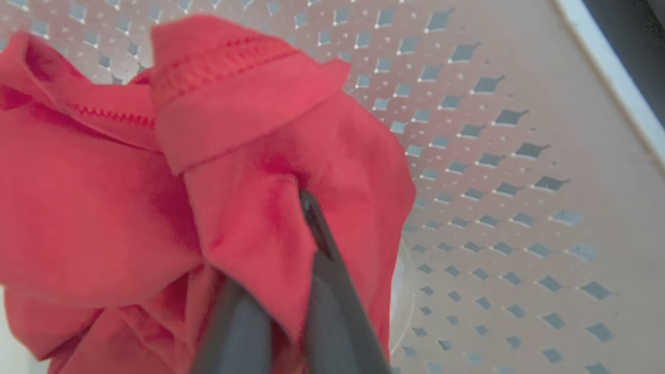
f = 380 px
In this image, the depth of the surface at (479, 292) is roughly 0.166 metres.
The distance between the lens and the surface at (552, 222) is 0.131 metres.
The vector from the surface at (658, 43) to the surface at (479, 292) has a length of 0.271 metres.
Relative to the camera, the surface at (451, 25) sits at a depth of 0.115 metres.
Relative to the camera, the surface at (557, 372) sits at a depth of 0.132 metres.
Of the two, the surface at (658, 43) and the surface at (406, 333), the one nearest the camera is the surface at (406, 333).
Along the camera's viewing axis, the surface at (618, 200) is 0.112 metres out.
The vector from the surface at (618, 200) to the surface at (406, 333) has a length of 0.114 metres.
